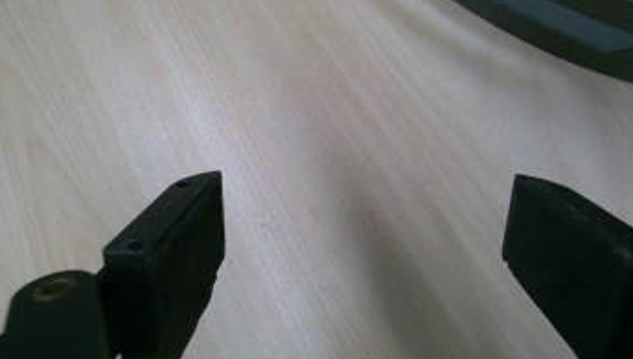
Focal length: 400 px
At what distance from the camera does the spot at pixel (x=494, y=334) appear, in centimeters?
13.4 cm or so.
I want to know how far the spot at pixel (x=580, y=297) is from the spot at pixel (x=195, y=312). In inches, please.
Around 2.9 in, point to point.
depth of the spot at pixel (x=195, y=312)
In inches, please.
About 3.2 in from the camera.
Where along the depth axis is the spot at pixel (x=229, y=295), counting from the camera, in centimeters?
It's roughly 15.3 cm from the lens.
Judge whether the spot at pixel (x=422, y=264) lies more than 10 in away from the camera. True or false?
false
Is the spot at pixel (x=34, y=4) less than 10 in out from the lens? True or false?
true
